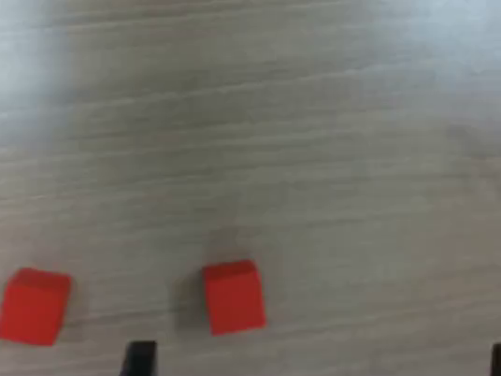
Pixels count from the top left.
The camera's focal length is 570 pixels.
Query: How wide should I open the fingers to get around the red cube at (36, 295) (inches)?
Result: 1.0
